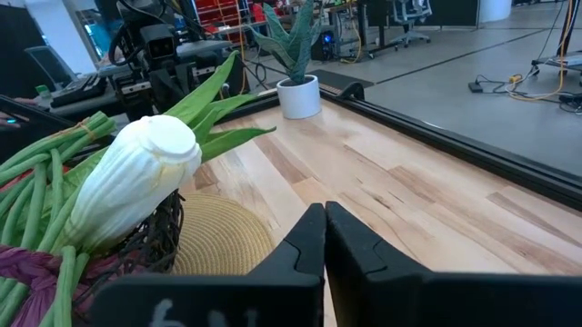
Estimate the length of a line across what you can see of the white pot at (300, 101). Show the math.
Physical size ≈ 9.3 cm
Opposite edges: (280, 100), (319, 94)
Size in pixels = √((319 − 280)² + (100 − 94)²) = 39 px
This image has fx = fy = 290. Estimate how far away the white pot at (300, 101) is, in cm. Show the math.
Depth = focal length × physical size ÷ size in pixels = 290 × 9.3 ÷ 39 = 69.2 cm
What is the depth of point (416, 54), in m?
4.660
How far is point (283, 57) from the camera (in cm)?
62.9
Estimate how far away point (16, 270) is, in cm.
17.6
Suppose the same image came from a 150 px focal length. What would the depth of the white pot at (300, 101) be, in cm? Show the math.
Depth = focal length × physical size ÷ size in pixels = 150 × 9.3 ÷ 39 = 35.8 cm
